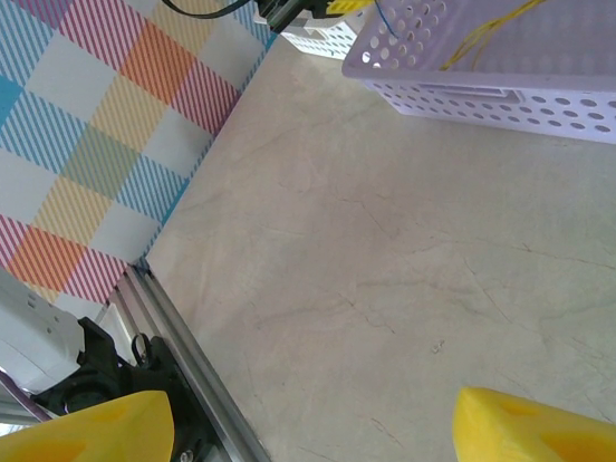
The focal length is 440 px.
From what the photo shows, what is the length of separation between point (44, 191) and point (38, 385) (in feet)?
1.187

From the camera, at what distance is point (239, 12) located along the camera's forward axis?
0.712 metres

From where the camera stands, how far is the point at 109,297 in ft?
2.434

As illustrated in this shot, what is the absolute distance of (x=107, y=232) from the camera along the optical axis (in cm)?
71.1

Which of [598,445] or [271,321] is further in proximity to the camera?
[271,321]

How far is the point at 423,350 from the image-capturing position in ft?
1.039

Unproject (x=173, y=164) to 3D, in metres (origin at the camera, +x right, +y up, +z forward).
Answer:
(-0.224, 0.110, 0.733)

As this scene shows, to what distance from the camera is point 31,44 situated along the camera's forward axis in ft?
1.891

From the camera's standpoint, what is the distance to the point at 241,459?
1.275ft

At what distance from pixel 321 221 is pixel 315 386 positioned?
164mm

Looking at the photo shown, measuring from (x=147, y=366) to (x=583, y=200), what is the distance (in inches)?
19.55

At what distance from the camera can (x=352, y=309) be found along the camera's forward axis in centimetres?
37.7

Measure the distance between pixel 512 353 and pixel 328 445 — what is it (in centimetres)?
15.8

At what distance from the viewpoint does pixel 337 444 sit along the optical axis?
0.332m

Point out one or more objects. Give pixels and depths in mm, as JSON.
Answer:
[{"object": "desk", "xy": [398, 256], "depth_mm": 367}]

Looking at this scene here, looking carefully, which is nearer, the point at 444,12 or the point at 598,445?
the point at 598,445

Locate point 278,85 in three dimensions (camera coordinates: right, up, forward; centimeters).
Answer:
(-4.2, 20.8, 63.3)

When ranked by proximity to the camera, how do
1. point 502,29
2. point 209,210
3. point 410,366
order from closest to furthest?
point 410,366 < point 502,29 < point 209,210
